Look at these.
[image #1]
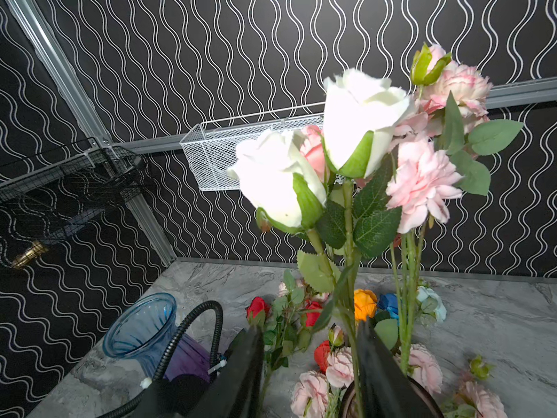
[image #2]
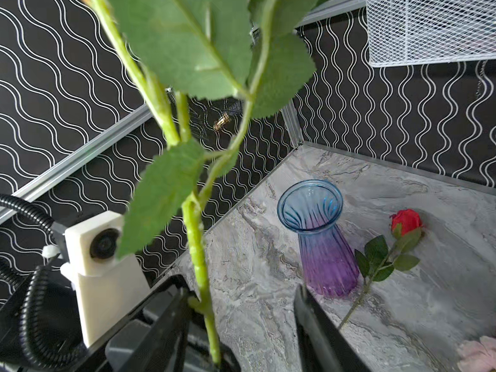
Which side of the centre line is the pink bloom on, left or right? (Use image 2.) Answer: Right.
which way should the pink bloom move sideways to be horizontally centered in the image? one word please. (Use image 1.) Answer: Left.
